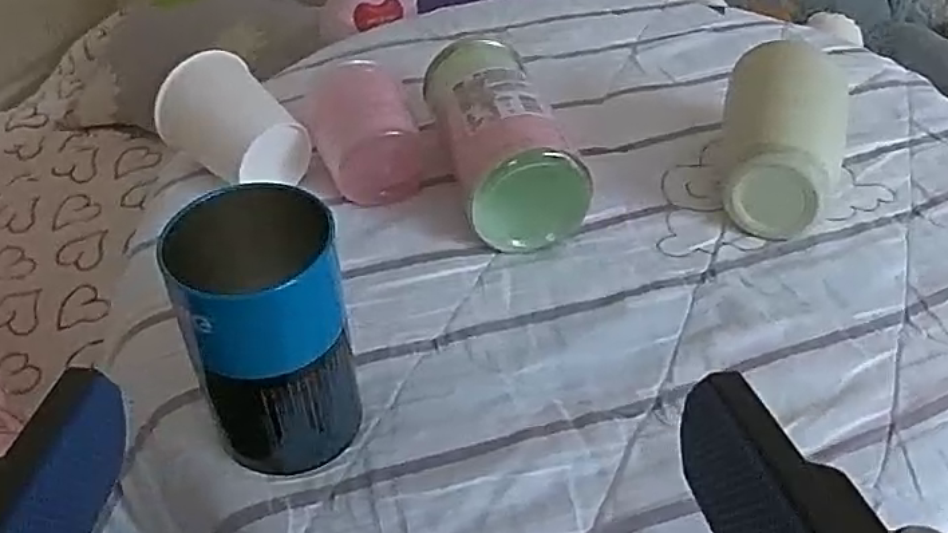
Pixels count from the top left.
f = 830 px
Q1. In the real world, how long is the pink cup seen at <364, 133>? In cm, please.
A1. My estimate is 9 cm.

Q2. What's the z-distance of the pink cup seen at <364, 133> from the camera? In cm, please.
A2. About 46 cm.

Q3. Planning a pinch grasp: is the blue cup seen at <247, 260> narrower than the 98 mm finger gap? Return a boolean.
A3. True

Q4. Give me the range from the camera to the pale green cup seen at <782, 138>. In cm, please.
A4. Its depth is about 39 cm.

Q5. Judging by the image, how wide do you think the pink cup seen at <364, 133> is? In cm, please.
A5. 6 cm or so.

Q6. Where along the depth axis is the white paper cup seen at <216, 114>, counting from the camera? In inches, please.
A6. It's 19 in away.

